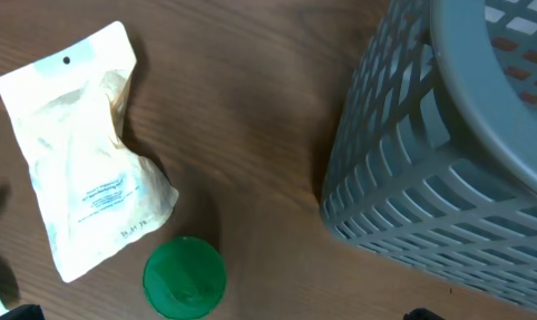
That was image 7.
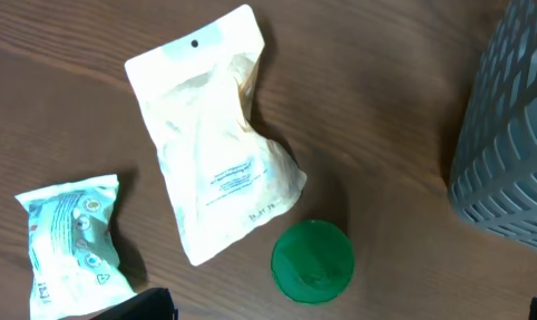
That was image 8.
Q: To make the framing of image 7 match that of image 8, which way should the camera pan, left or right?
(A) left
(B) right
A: (A) left
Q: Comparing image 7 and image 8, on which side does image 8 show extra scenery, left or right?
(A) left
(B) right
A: (A) left
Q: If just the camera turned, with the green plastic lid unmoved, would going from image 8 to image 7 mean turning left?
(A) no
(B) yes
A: (A) no
